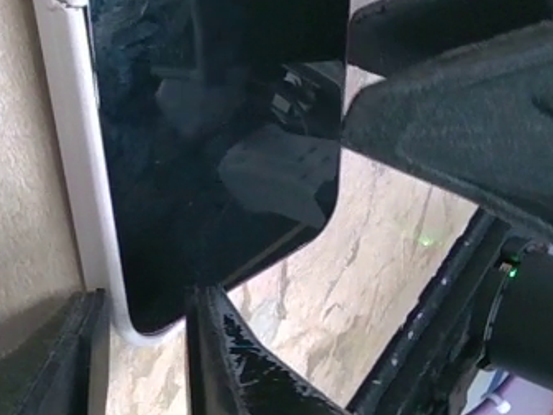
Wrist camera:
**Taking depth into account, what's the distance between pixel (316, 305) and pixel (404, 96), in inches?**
Somewhere around 5.1 inches.

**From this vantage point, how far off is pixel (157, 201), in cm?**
The camera is 14.1 centimetres from pixel (157, 201).

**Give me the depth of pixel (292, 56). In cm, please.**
The camera is 15.8 centimetres from pixel (292, 56).

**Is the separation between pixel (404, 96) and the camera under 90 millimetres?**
No.

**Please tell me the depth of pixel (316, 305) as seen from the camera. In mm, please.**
246 millimetres from the camera.

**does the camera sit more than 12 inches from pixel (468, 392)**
Yes.

